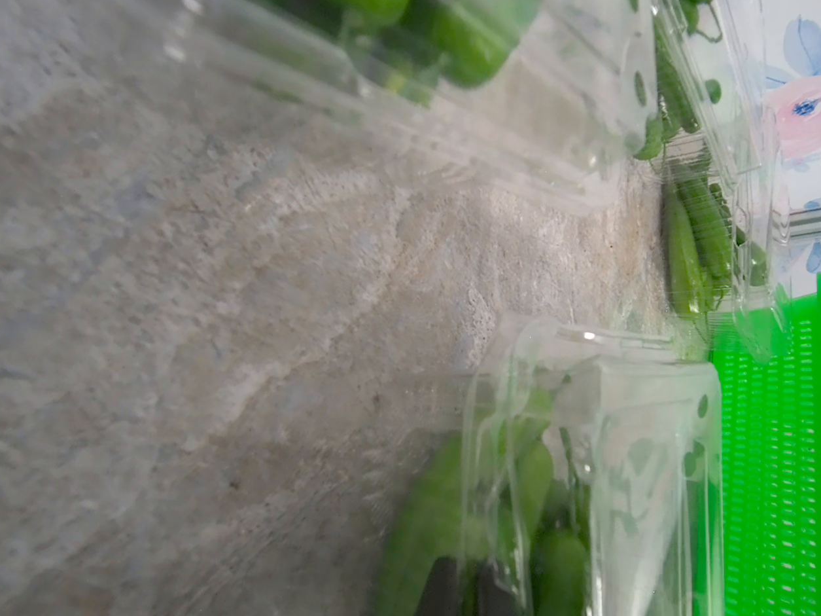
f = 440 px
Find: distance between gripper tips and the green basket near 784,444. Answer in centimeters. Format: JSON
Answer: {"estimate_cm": 37.2}
